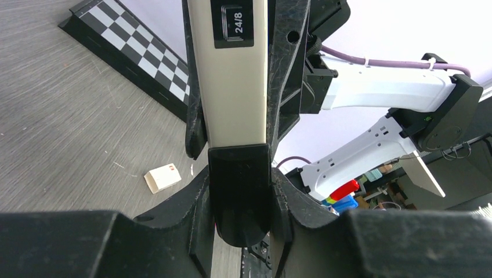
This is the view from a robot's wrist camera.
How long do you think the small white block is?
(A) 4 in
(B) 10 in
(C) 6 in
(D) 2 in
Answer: (D)
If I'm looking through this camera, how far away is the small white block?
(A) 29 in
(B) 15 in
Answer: (B)
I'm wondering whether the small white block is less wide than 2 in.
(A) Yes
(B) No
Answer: (A)
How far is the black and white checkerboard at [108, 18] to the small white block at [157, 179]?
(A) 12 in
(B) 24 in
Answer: (A)
